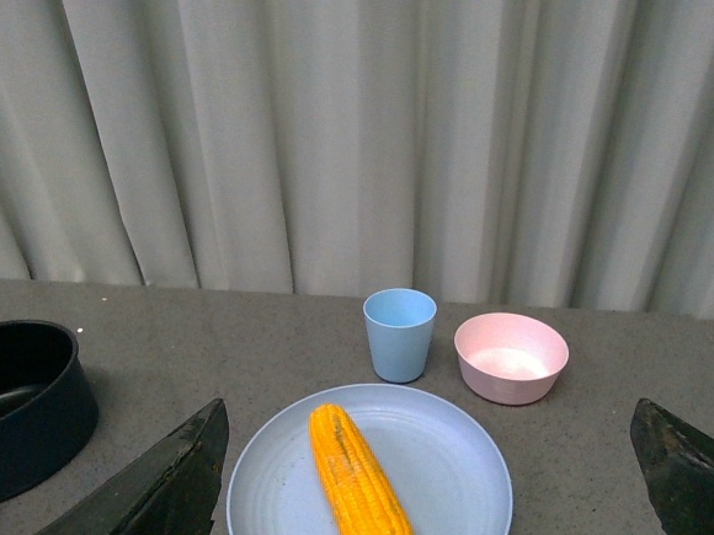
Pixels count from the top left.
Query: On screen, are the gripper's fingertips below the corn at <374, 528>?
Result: No.
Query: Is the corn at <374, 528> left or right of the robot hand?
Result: To center on the corn at <374, 528>, the arm must translate left.
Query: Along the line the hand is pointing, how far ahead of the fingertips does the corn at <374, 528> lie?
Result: The gripper's remaining advance to be level with the corn at <374, 528> is 13.4 cm.
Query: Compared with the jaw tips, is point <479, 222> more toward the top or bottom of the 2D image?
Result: Point <479, 222> is nearer the top of the 2D image than the jaw tips.
